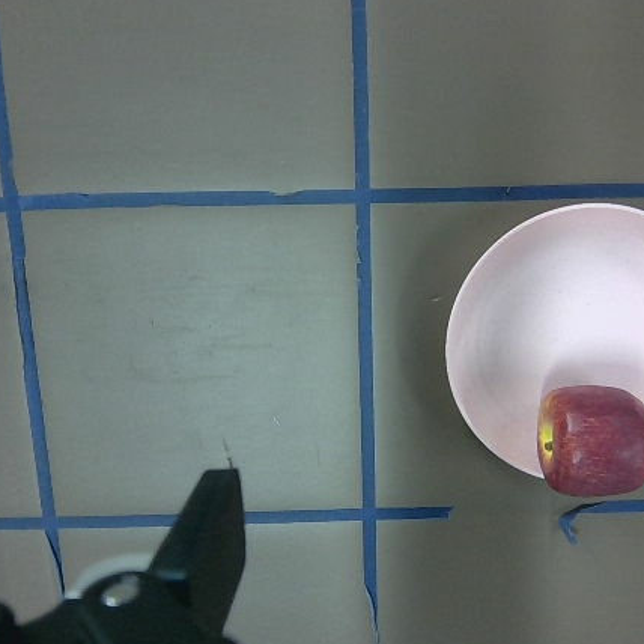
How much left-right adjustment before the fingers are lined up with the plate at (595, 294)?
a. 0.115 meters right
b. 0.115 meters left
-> a
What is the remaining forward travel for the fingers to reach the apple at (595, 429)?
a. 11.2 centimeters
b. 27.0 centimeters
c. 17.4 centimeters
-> b
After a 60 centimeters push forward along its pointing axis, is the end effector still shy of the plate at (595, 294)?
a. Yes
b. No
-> b
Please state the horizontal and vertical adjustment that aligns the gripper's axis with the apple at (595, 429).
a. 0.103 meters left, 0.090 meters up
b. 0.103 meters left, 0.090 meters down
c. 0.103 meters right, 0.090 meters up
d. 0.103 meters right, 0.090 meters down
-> d
